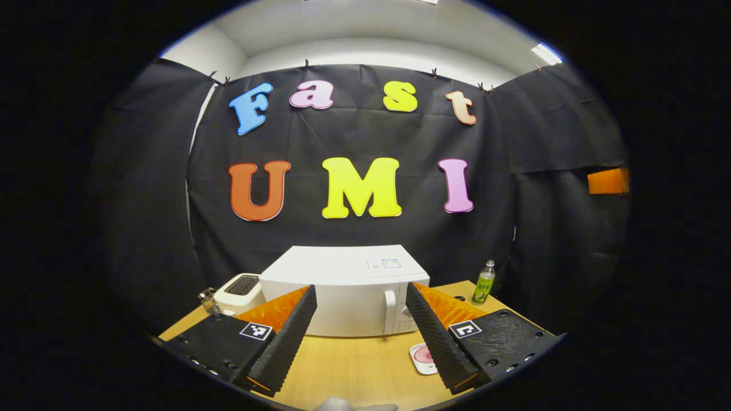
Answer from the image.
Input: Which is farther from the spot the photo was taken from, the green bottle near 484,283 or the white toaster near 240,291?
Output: the green bottle
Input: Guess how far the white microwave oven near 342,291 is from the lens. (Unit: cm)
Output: about 37.1cm
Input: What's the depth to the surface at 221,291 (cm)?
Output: about 35.8cm
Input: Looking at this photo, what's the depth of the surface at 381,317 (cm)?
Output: about 38.6cm
